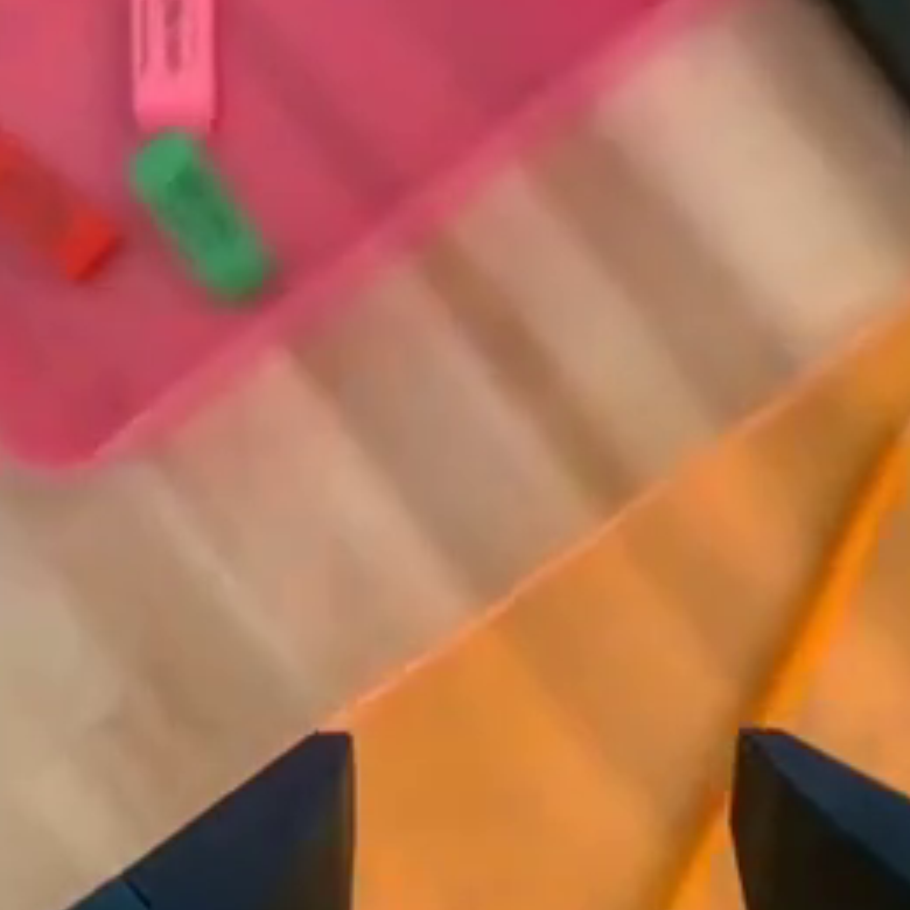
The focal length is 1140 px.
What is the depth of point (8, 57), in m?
0.319
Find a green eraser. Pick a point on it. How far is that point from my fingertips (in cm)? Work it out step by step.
Where the fingertips would meet: at (562, 777), depth ≈ 10.9 cm
Green eraser: at (176, 183), depth ≈ 31.4 cm
Ahead = object depth − fingertip depth = 31.4 − 10.9 = 20.5 cm
Right of the fingertips ≈ -8.7 cm
Down from the fingertips ≈ -13.0 cm
Straight-line distance = √(ahead² + right² + down²) = √(20.5² + (-8.7)² + (-13.0)²) = 25.8 cm
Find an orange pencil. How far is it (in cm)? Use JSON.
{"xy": [785, 691], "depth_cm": 33.3}
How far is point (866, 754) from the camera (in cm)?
33.8
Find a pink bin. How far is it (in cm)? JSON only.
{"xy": [404, 54], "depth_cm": 32.3}
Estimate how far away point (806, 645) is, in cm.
33.2
